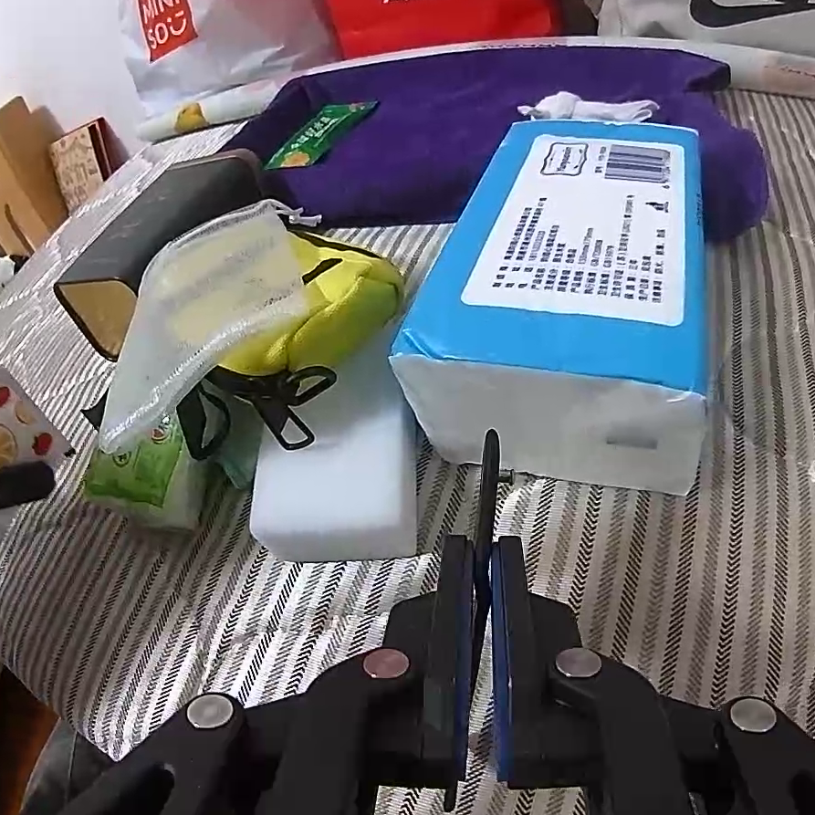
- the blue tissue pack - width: 3.4 inches.
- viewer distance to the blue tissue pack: 5.9 inches.
